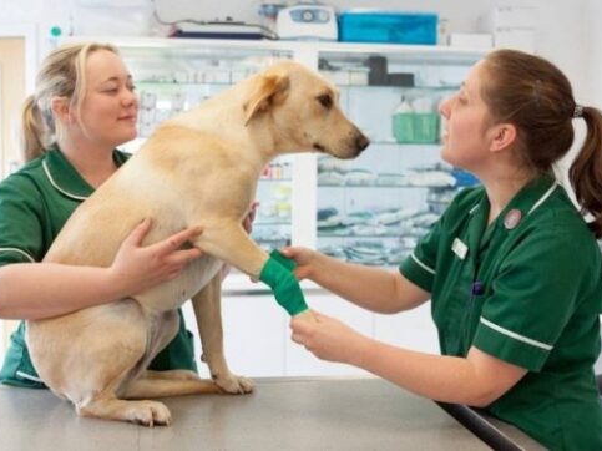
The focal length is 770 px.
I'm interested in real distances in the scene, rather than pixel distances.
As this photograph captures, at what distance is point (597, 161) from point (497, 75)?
0.23 meters

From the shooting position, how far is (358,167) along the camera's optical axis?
4180mm

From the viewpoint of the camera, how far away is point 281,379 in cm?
159

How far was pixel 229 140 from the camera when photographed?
1.41 meters

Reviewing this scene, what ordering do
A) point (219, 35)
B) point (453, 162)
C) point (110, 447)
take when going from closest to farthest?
point (110, 447) < point (453, 162) < point (219, 35)

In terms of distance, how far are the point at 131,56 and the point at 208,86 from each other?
417 mm

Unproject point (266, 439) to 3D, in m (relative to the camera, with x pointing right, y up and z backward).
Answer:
(-0.06, -0.34, -1.23)

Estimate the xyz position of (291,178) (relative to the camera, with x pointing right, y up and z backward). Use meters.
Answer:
(-0.05, 0.24, -4.02)

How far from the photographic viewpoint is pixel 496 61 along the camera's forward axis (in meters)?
1.36

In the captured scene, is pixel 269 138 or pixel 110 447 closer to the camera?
pixel 110 447

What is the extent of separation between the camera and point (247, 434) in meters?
1.25

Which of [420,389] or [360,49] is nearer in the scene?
[420,389]

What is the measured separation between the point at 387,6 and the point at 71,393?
317 centimetres

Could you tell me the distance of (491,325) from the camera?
1.23 meters

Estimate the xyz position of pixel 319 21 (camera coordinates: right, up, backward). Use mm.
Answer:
(89, 972, -3689)

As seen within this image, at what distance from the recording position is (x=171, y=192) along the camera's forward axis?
4.49 feet

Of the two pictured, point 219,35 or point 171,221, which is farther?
point 219,35

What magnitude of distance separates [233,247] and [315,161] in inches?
101

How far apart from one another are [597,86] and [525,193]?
2975 millimetres

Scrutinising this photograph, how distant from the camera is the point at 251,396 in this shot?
58.0 inches

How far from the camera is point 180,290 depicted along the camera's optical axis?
4.53ft

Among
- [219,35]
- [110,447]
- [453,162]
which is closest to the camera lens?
[110,447]

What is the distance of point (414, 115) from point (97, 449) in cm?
323
